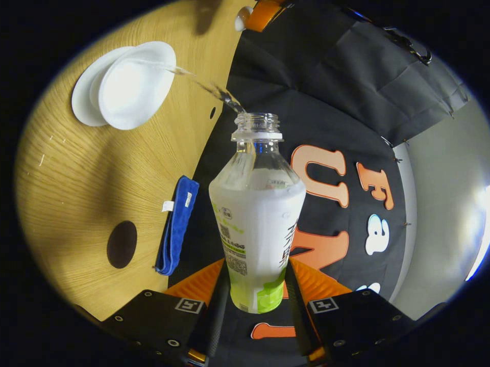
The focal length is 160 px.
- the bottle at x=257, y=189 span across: 0.049m
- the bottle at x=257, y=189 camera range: 0.081m
